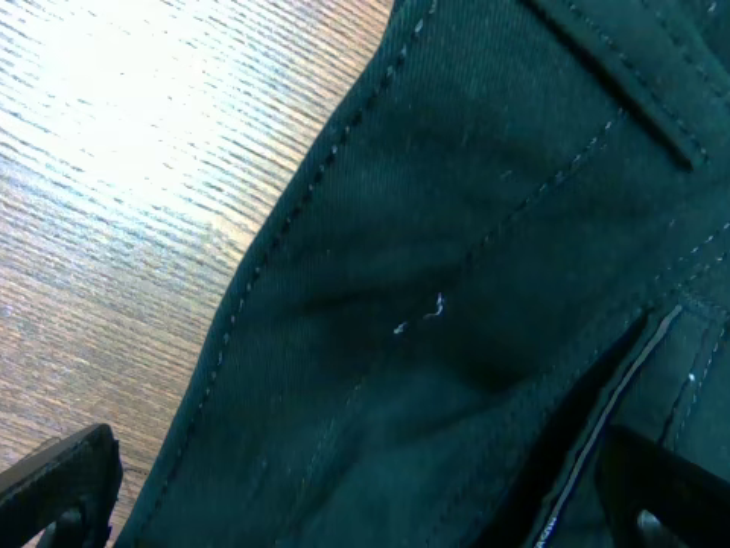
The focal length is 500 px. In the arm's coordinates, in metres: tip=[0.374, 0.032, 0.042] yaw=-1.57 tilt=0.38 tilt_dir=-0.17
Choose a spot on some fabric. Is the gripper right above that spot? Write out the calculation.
Fabric: pixel (569, 180)
Spot straight below the gripper: (347, 373)
Gap right in the picture ≈ 0.066 m
Gap up in the picture ≈ 0.059 m
Picture right, in the arm's axes = (cos(yaw), sin(yaw)) = (cos(-1.57), sin(-1.57)) = (0.001, -1.000)
Picture up, in the arm's axes = (-sin(yaw), cos(yaw)) = (1.000, 0.001)
Move = gap right × picture right + gap up × picture up = 0.066 × (0.001, -1.000) + 0.059 × (1.000, 0.001) = (0.059, -0.066) m
New position = tip + move = (0.374, 0.032) + (0.059, -0.066) = (0.433, -0.034) m
Distance to move = √(0.059² + (-0.066)²) = 0.089 m
Lined up (within 0.02 m)? 0.089 ≥ 0.02, so no
